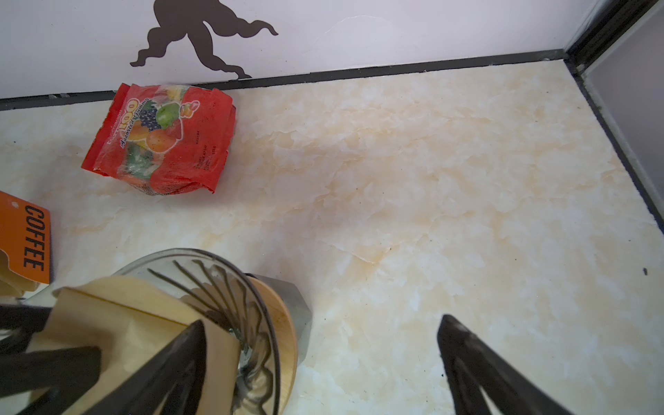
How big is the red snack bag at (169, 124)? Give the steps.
Real span ≈ 14.4 cm
Edges: (143, 191), (184, 86)
Span in the image = √((184 - 143)² + (191 - 86)²) = 113 px
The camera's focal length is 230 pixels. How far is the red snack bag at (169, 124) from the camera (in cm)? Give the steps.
Distance = focal length · real span / span in the image = 230 · 14.4 / 113 = 29.3 cm
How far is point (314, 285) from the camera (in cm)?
26.3
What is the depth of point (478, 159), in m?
0.303
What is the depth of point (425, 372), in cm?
22.6
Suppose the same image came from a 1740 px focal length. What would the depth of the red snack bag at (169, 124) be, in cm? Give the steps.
Distance = focal length · real span / span in the image = 1740 · 14.4 / 113 = 221.7 cm
